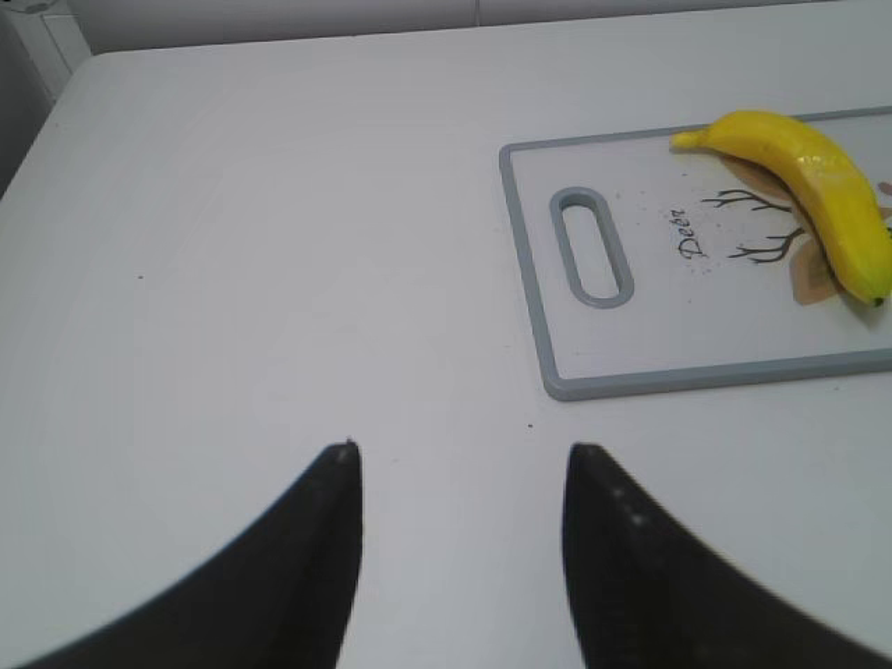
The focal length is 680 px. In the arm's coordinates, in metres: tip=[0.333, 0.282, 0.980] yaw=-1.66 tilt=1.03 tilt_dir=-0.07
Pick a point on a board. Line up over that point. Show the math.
Board: at (654, 336)
Where the gripper would land: below the picture
Offset right in the picture ≈ 0.110 m
Offset up in the picture ≈ 0.194 m
Picture right, in the arm's axes = (cos(yaw), sin(yaw)) = (cos(-1.66), sin(-1.66)) = (-0.089, -0.996)
Picture up, in the arm's axes = (-sin(yaw), cos(yaw)) = (0.996, -0.089)
Move = offset right × picture right + offset up × picture up = 0.110 × (-0.089, -0.996) + 0.194 × (0.996, -0.089) = (0.183, -0.127) m
Goal = tip + move = (0.333, 0.282) + (0.183, -0.127) = (0.516, 0.155) m
Length of the move = √(0.183² + (-0.127)²) = 0.223 m
Lined up before the move (within 0.02 m)? 0.223 ≥ 0.02, so no
